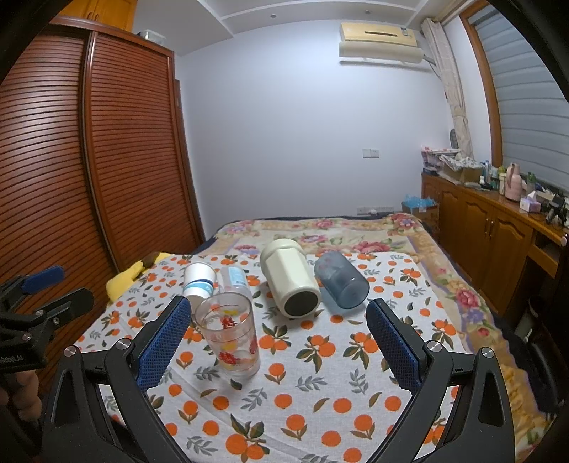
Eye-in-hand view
Operator: Looking at this photo, what's the depth of the orange-print cloth at pixel (324, 396)?
Options: 21 centimetres | 42 centimetres | 10 centimetres | 86 centimetres
Robot: 21 centimetres
Operator: How far does the blue tumbler lie from the point of view of this shot?
Options: 97 centimetres | 56 centimetres | 32 centimetres
Robot: 32 centimetres
Operator: Could you tell me the width of the blue tumbler?
Options: 10 centimetres | 6 centimetres
Robot: 6 centimetres
